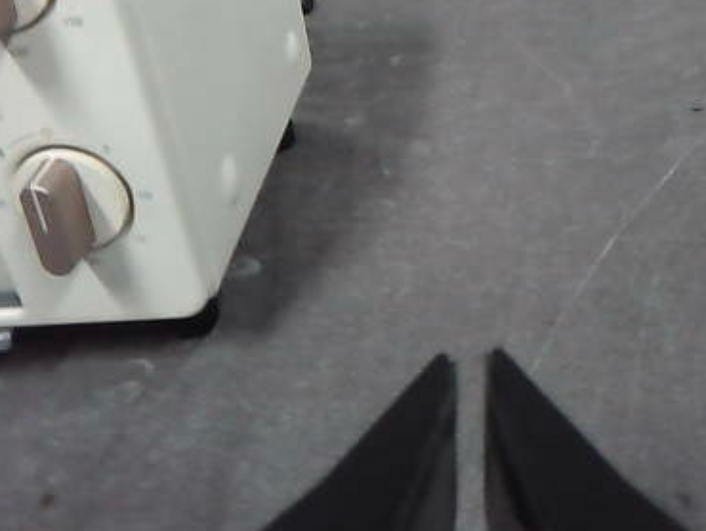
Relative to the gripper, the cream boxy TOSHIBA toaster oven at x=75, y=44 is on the left.
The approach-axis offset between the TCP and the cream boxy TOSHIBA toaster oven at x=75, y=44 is 14 cm.
